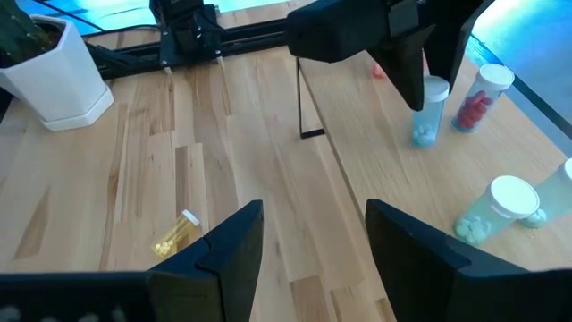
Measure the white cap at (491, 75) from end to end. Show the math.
Actual size ≈ 2.7 cm
Edges: (479, 69), (510, 84)
Size in the image = √((510 - 479)² + (84 - 69)²) = 34 px
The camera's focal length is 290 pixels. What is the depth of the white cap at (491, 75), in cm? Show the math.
Distance from the camera = focal length · actual size / size in the image = 290 · 2.7 / 34 = 23.0 cm
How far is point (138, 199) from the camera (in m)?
0.419
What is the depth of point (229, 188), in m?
0.424
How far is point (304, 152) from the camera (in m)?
0.455
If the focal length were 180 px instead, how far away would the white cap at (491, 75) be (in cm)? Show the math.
Distance from the camera = focal length · actual size / size in the image = 180 · 2.7 / 34 = 14.3 cm
